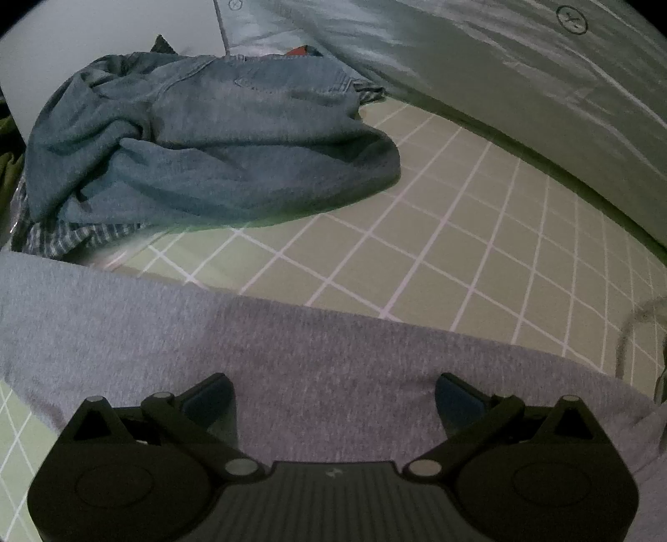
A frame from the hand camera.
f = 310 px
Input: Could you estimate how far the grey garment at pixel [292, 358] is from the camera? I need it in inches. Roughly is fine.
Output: 6 inches.
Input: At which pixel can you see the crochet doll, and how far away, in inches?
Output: Not in the image.
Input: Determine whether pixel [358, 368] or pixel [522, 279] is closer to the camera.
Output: Pixel [358, 368].
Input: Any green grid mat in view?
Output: Yes.
